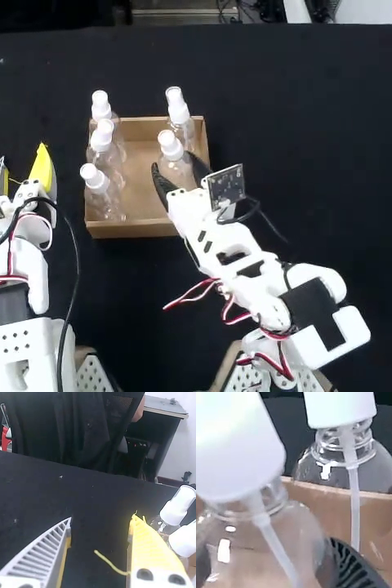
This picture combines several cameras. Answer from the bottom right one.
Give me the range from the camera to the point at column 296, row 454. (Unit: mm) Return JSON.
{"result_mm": 322}
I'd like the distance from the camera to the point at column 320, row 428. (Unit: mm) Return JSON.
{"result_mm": 129}
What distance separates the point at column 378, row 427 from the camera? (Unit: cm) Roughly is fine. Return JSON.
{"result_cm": 34}
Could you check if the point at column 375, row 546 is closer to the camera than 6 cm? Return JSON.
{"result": false}
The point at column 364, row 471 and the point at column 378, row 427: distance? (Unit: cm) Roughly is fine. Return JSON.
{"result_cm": 22}
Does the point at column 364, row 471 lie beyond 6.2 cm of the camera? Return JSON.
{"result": true}
